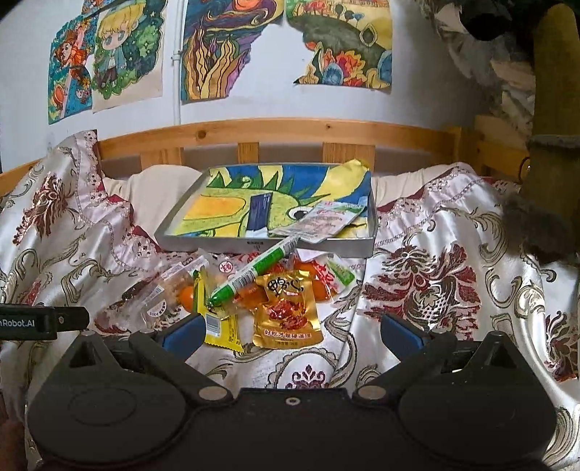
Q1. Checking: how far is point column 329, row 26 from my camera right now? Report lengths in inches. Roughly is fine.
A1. 19 in

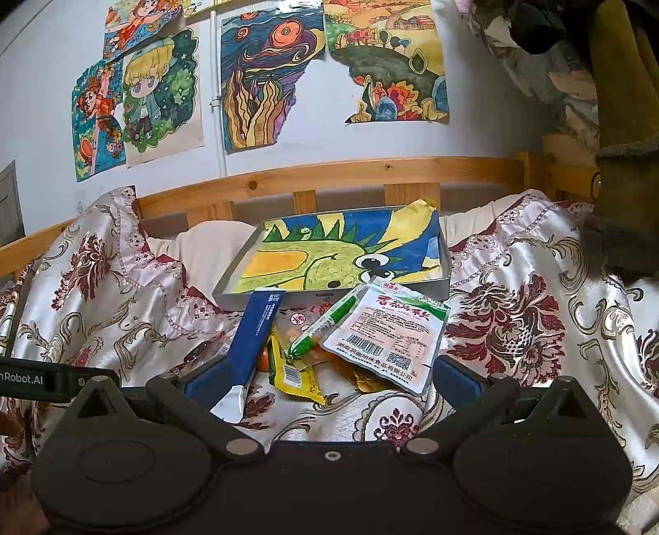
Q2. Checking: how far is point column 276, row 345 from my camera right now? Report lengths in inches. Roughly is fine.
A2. 13 in

